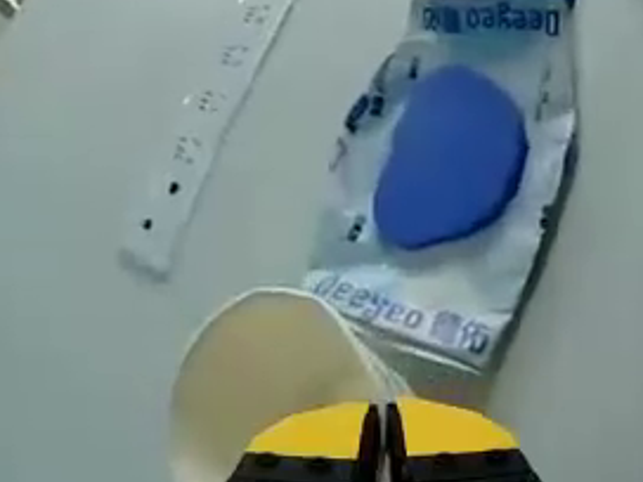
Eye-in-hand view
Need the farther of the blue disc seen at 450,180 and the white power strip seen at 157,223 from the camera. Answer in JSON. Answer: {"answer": "white power strip"}
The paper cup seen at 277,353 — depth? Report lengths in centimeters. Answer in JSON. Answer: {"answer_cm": 13.1}
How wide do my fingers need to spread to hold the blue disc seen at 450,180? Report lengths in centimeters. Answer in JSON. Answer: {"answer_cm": 7.3}
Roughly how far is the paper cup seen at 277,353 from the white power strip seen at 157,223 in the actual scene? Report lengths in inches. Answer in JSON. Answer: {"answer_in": 9.3}
